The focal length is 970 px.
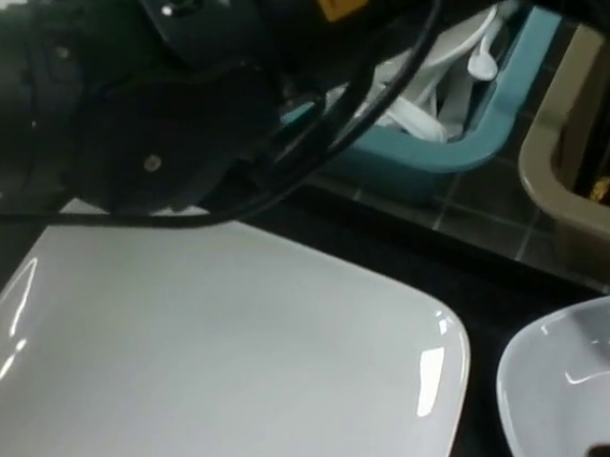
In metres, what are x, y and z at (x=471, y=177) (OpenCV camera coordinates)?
(0.096, -0.029, 0.559)

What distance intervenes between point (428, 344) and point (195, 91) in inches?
9.21

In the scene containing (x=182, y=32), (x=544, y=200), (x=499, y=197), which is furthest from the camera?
(x=499, y=197)

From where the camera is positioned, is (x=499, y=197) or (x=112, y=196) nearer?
(x=112, y=196)

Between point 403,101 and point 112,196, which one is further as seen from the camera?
point 403,101

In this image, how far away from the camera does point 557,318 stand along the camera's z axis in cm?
47.7

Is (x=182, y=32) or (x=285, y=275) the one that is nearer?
(x=182, y=32)

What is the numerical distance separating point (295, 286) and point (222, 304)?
0.130 ft

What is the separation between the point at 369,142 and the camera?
46.9 centimetres

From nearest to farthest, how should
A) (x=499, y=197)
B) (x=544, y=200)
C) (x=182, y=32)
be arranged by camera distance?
(x=182, y=32) → (x=544, y=200) → (x=499, y=197)

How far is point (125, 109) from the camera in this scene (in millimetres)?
295

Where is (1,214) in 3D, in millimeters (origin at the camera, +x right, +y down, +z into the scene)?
(-101, -5, 325)

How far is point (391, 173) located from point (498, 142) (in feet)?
0.236

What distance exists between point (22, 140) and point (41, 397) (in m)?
0.232

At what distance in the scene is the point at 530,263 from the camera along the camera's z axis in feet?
1.720

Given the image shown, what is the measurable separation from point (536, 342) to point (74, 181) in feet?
0.842

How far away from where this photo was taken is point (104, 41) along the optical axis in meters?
0.296

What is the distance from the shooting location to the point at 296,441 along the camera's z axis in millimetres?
472

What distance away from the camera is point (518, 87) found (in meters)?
0.477

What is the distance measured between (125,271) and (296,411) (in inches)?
4.83

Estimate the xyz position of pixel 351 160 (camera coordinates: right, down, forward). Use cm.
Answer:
(2.5, -3.6, 52.4)

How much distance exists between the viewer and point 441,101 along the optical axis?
552 millimetres

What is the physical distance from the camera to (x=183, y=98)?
302mm
